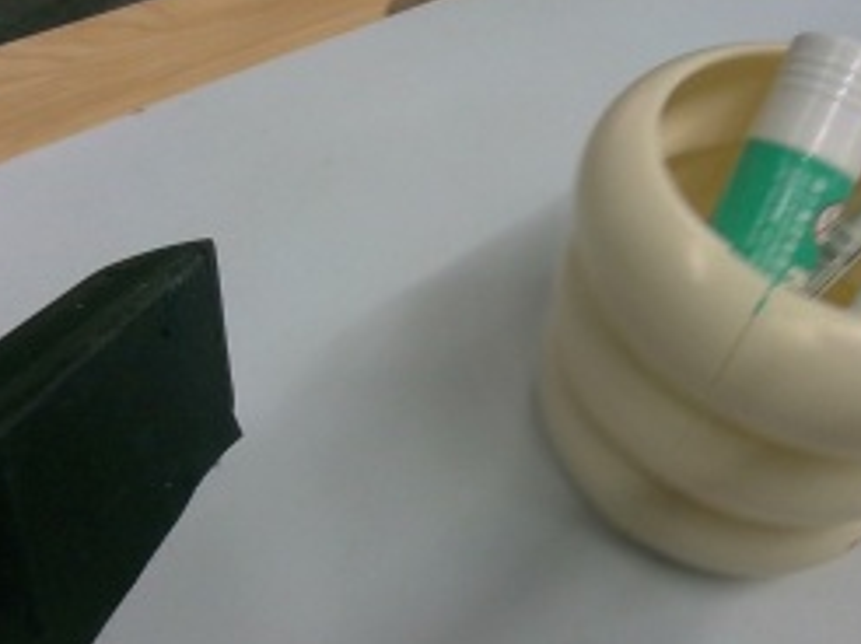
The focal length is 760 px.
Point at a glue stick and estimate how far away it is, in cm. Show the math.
Pixel: (834, 92)
Edges: (749, 131), (851, 178)
Apparent size = sqrt((851 - 749)**2 + (178 - 131)**2) = 112 px
Actual size ~ 2.3 cm
Distance = focal length * actual size / apparent size = 760 * 2.3 / 112 = 15.6 cm
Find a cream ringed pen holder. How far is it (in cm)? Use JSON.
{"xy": [757, 421], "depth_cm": 13.3}
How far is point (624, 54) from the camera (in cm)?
33.8
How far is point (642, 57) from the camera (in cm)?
33.8
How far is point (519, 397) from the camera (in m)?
0.22
